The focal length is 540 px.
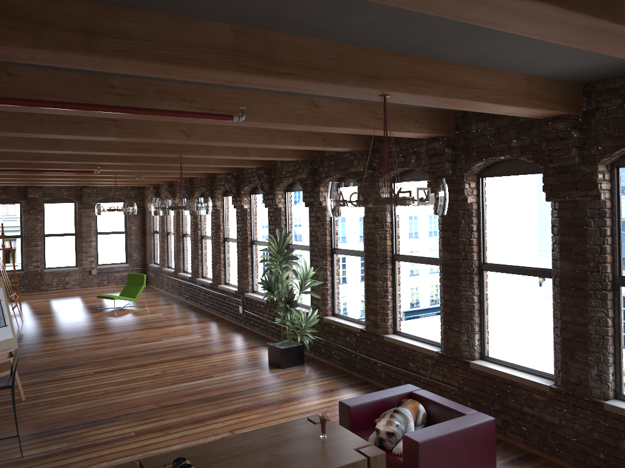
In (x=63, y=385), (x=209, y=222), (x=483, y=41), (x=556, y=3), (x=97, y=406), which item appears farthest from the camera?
(x=209, y=222)

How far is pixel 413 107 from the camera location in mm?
5566

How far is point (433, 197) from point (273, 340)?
276 inches

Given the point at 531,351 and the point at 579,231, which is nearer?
the point at 579,231

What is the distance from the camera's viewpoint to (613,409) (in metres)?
4.48

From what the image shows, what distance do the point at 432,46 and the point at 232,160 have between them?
6.19 meters

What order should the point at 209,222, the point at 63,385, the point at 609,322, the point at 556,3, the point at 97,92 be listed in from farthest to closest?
the point at 209,222 > the point at 63,385 > the point at 609,322 > the point at 97,92 > the point at 556,3

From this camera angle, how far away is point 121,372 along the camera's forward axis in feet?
26.1

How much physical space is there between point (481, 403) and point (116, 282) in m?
13.9

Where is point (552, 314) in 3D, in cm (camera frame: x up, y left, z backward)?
(-101, -229, -515)

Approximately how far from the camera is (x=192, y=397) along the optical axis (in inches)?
269

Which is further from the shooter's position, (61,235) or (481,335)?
(61,235)

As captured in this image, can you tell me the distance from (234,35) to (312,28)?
0.44 m

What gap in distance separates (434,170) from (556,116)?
161 cm

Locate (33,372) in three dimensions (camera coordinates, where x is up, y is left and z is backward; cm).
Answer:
(-244, 416, -805)

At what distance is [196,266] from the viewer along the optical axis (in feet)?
44.0

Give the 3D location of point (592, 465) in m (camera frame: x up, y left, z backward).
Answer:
(-2.21, -2.41, -4.65)

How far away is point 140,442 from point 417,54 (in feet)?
15.2

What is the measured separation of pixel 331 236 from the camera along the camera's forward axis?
839 centimetres

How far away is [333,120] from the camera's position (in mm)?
5054

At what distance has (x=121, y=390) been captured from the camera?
23.5 ft

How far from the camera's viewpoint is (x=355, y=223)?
25.9 ft

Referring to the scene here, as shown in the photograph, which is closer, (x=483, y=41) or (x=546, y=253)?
(x=483, y=41)
